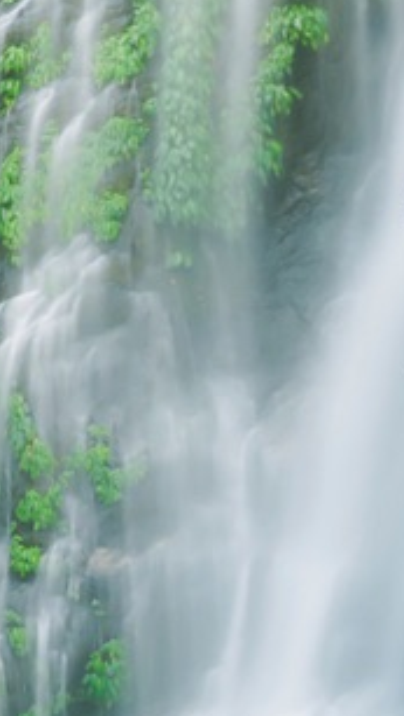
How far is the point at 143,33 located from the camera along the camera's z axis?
11733 mm

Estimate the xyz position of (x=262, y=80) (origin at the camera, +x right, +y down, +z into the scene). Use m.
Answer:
(0.47, -2.15, 11.12)

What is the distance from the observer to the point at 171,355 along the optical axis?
10968mm

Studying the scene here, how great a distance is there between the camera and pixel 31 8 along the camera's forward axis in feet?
40.6

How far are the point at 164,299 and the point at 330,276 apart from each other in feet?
4.27

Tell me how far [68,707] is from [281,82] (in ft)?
16.0

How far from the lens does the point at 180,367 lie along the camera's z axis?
11.0 metres

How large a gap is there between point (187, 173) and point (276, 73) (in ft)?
3.39

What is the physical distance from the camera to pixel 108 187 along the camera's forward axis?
11.3 metres

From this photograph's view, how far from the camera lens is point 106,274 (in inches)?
438

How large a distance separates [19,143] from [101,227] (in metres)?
1.22

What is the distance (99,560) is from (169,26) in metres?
4.33

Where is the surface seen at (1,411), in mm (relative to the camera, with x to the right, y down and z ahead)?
(-1510, 401, 10882)

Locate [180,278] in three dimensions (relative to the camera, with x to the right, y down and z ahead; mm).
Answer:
(-163, -613, 11123)

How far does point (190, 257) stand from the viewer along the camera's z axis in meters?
11.1

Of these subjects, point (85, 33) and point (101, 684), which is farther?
point (85, 33)

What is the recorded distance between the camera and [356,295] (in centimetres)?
1047

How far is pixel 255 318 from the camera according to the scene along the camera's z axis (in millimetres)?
10944

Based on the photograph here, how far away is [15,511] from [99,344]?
140cm
